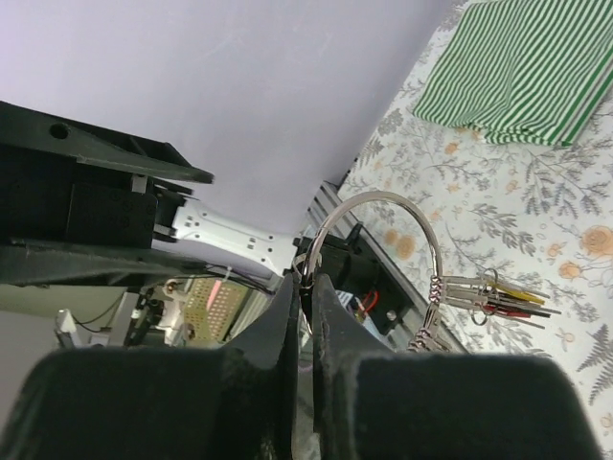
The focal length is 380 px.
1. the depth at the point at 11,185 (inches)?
7.7 inches
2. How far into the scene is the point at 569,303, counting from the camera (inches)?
14.3 inches
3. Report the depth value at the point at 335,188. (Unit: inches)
32.9 inches
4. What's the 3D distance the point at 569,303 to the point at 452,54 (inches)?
16.5 inches
